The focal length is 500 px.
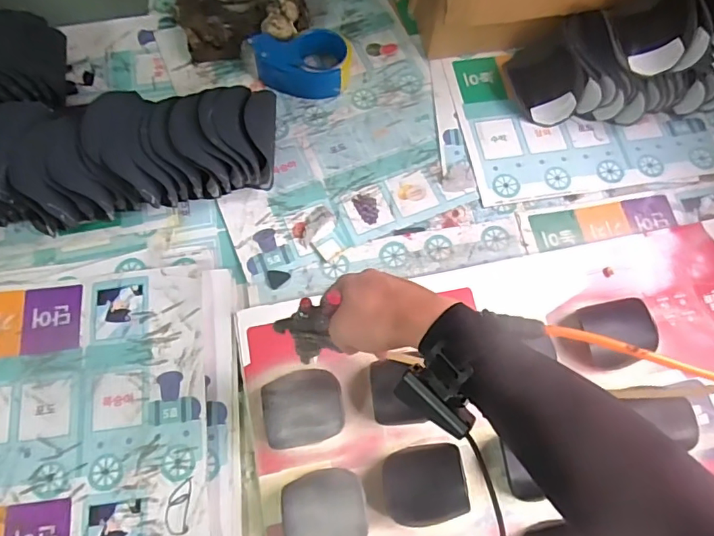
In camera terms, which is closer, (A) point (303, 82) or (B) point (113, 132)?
(B) point (113, 132)

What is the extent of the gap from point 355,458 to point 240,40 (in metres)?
0.655

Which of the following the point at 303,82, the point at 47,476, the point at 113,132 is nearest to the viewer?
the point at 47,476

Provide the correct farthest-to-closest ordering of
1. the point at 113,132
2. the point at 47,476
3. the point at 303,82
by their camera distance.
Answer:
the point at 303,82, the point at 113,132, the point at 47,476

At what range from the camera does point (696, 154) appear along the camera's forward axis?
0.794 meters

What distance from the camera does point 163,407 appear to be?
2.012ft

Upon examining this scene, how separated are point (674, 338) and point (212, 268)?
0.636 meters

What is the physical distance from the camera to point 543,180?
75.7 centimetres

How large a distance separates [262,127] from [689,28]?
58.8 cm

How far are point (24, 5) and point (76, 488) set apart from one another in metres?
2.034

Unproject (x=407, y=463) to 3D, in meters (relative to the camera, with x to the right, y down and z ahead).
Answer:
(0.058, 0.224, 0.579)

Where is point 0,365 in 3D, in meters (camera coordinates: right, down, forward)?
(-0.452, 0.123, 0.637)

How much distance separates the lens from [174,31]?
84.5 centimetres

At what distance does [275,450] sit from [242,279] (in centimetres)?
22.7

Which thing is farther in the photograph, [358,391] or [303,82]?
[303,82]

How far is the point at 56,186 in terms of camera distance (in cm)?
63.2

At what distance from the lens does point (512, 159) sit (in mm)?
772

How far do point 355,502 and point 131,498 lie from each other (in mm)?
259

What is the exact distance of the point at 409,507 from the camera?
566 millimetres

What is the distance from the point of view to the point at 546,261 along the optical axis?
0.712 metres

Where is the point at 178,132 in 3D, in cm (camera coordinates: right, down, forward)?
(-23.5, -17.8, 66.1)

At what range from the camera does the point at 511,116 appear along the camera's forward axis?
802 millimetres

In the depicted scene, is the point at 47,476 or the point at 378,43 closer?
the point at 47,476
